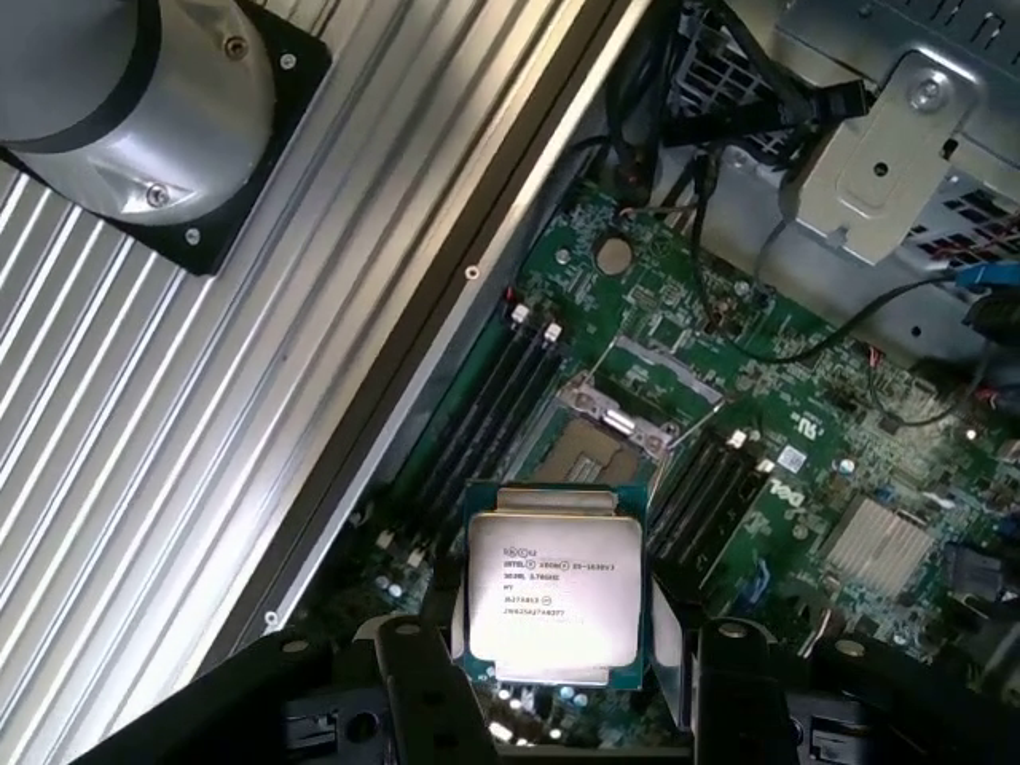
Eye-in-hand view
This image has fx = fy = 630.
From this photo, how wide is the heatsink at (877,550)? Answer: 4.7 centimeters
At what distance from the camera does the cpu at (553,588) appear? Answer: 14.2 centimeters
